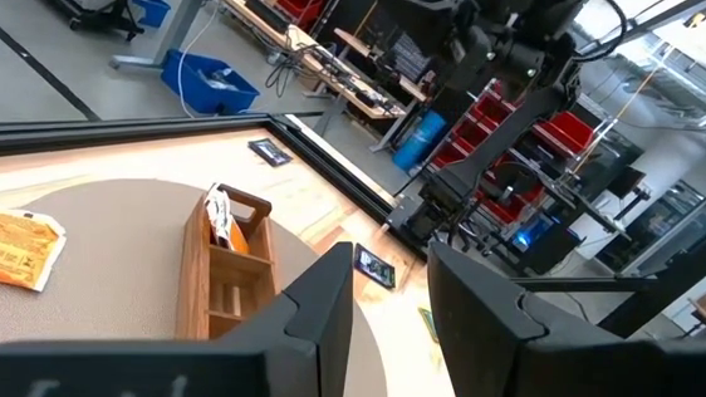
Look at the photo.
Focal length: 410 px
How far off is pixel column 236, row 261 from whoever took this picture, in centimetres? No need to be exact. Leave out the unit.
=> 39
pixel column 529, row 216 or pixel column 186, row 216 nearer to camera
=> pixel column 186, row 216
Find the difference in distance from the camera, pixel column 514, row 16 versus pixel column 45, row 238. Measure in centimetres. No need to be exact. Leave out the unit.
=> 11
